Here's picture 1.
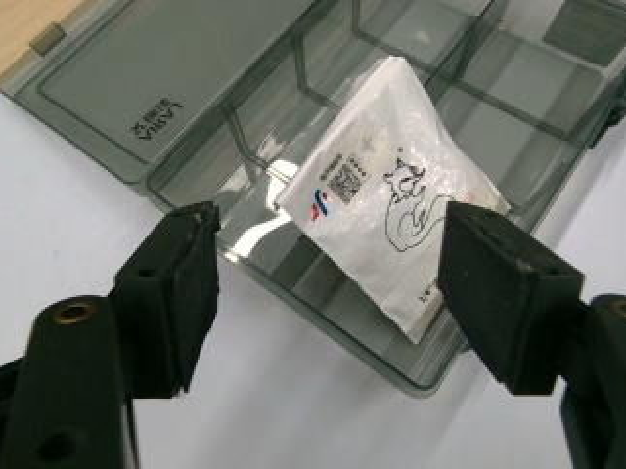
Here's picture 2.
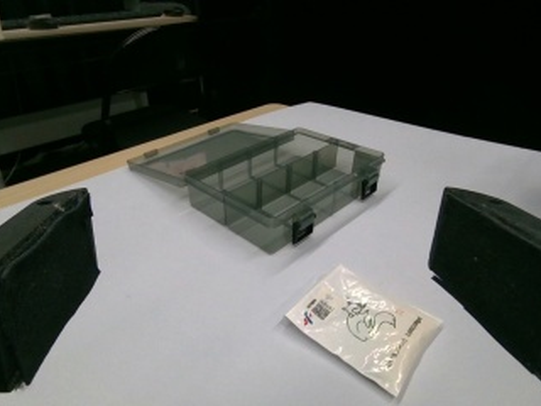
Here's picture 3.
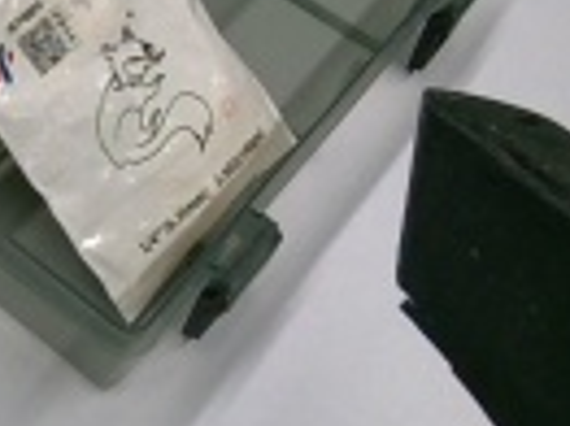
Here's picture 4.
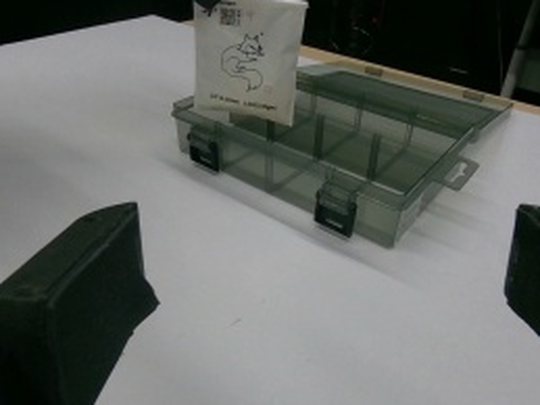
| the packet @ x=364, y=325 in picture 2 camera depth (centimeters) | 26.4 |
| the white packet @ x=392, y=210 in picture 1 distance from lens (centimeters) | 16.2 |
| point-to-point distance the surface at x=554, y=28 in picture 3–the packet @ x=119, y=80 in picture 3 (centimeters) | 16.7 |
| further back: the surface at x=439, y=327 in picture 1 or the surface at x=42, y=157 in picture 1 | surface at x=42, y=157 in picture 1 |
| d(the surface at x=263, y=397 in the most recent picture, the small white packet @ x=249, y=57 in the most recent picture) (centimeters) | 21.9 |
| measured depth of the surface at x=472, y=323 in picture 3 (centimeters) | 10.1 |
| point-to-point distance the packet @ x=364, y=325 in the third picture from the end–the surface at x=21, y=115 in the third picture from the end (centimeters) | 167.6 |
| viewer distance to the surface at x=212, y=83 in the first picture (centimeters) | 21.5 |
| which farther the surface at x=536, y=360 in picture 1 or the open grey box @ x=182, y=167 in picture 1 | open grey box @ x=182, y=167 in picture 1 |
